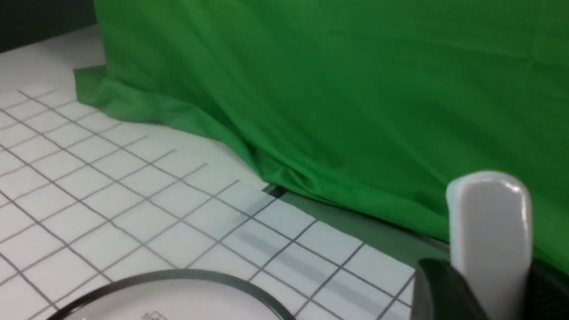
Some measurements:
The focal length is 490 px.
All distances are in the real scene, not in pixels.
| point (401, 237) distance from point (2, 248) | 324 mm. |
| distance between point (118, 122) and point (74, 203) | 146 mm. |
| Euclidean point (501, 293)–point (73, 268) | 351 mm. |
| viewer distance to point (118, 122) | 572 mm. |
